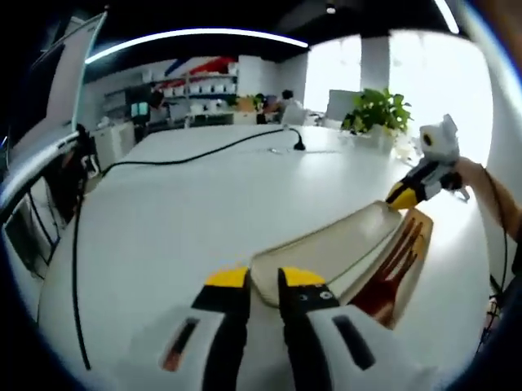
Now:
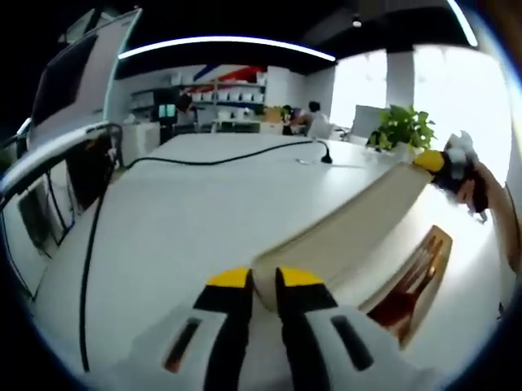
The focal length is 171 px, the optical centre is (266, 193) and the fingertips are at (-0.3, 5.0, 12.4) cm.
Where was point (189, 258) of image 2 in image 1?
[173, 259]
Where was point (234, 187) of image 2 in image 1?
[208, 183]
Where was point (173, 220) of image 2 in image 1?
[152, 223]
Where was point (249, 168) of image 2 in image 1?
[224, 162]
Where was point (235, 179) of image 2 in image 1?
[208, 175]
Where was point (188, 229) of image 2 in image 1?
[167, 230]
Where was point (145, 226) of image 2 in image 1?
[126, 232]
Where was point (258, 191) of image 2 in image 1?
[231, 185]
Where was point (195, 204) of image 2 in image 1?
[172, 205]
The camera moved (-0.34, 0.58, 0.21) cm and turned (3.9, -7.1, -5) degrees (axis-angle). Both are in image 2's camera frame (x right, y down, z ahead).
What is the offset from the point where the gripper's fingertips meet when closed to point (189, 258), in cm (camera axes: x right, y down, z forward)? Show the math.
Same point in image 1: (173, 259)
Lens distortion: too large to triangulate
Depth ≈ 13.3 cm
Right of the camera ≈ -6.8 cm
Down from the camera ≈ 5.8 cm
Offset = (right, down, depth) − fingertips = (-6.8, 5.8, 13.3) − (-0.3, 5.0, 12.4) = (-6.5, 0.8, 0.9) cm
Would the fingertips close on that exact spot? no
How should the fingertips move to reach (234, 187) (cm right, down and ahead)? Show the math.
Same point in image 1: (208, 183)
Lens distortion: small
With the camera's turn undone = (208, 183) rotated by (-3.9, 7.1, 5) degrees = (231, 191)
Shift in y = 191 − 187 = 4 px, too small to triangulate
Depth ≈ 27.2 cm
Right of the camera = (x − centre x) × depth / focal length = (234 − 266) × 27.2 / 171 = -5.1 cm
Down from the camera = (y − centre y) × depth / focal length = (187 − 193) × 27.2 / 171 = -1.0 cm
Offset = (right, down, depth) − fingertips = (-5.1, -1.0, 27.2) − (-0.3, 5.0, 12.4) = (-4.8, -6.0, 14.8) cm
Would the fingertips close on that exact spot? no
